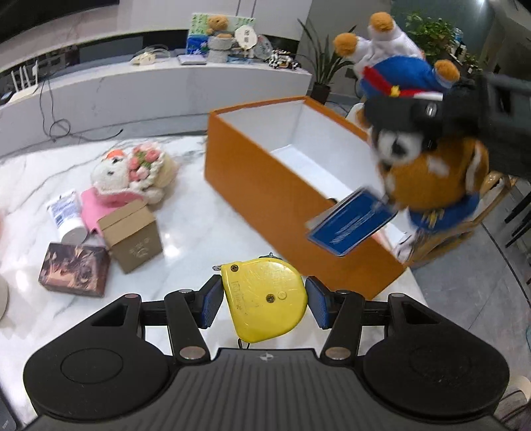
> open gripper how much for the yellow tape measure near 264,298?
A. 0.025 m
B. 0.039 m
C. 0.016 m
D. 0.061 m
B
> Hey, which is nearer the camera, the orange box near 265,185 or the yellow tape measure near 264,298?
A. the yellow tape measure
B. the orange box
A
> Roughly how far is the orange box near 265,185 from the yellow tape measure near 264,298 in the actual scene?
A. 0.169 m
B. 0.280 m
A
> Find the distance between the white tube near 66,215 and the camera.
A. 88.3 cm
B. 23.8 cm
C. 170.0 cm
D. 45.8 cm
B
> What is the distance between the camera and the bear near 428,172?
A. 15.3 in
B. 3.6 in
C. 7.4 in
B
